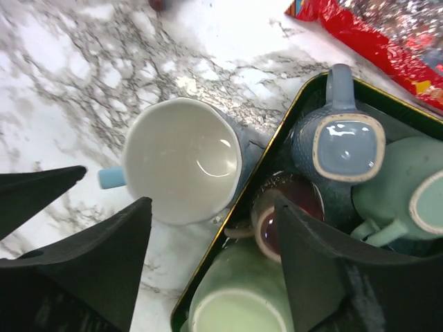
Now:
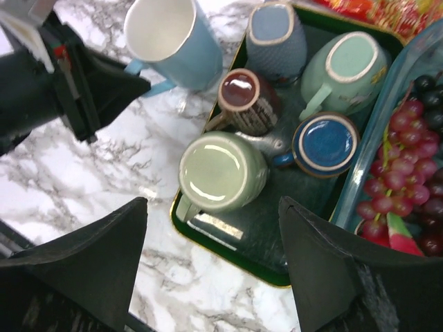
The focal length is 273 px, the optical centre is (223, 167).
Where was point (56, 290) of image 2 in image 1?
on the gripper
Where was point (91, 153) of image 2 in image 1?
[70, 219]
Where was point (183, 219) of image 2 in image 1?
out of view
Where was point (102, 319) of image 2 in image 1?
on the gripper
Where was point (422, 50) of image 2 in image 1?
out of view
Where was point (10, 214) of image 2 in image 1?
out of view
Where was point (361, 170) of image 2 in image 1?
out of view
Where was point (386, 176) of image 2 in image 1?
out of view
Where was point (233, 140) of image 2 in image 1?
[271, 299]
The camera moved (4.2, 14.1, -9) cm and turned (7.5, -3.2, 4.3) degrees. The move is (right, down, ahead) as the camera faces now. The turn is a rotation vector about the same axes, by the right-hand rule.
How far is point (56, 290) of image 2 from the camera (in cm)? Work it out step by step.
In image 1: it moves with the camera, so can't triangulate
Depth ≈ 6.8 cm
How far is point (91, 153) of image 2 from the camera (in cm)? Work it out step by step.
In image 1: (70, 219)
Lens distortion: small
Corrected for the turn = (70, 219) rotated by (-7.5, 3.2, -4.3) degrees = (90, 266)
Disparity in y = 266 − 153 = 113 px
Pixels from centre = 266 − 167 = 99 px
Depth = (focal length × move down − pixels from centre × move ahead) / disparity = (273 × 14.1 − 99 × (-9)) / 113 = (3849.3 − (-891)) / 113 = 4740.3 / 113 = 41.9 cm
